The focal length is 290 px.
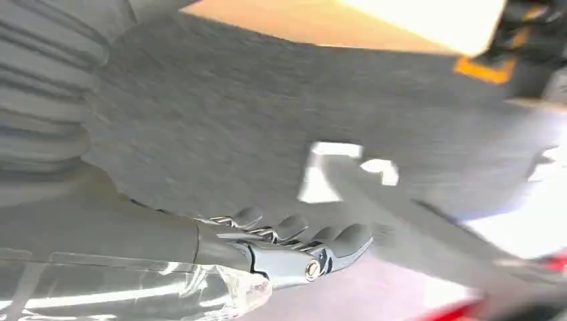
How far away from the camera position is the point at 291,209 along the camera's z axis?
152.4 centimetres
